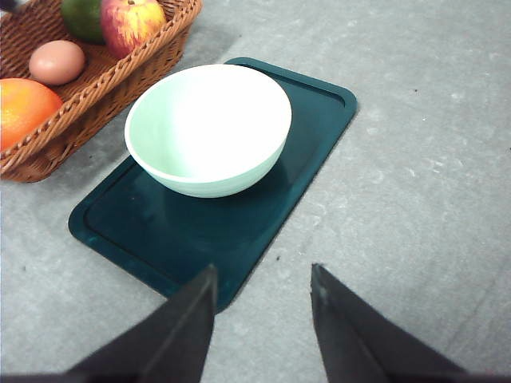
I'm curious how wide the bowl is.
~12.6 cm.
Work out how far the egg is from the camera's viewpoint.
~38.5 cm.
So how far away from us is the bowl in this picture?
~34.1 cm.
